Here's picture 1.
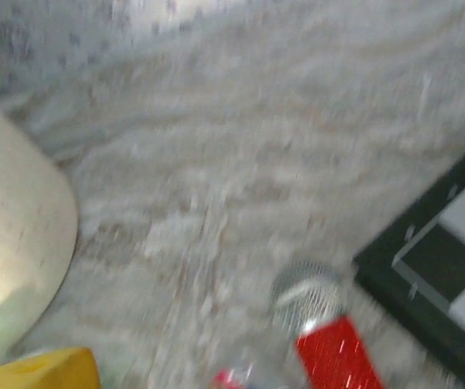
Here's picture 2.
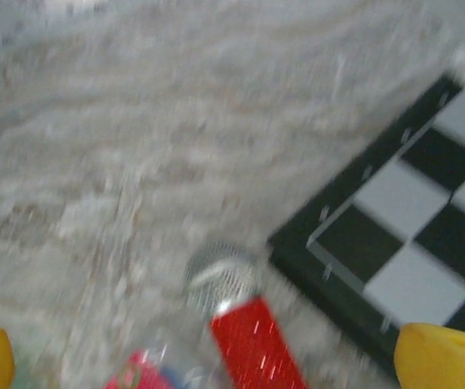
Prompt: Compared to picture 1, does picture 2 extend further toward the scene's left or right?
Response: right

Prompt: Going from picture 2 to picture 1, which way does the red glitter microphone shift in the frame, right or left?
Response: right

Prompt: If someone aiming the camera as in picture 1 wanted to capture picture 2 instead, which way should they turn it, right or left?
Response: right

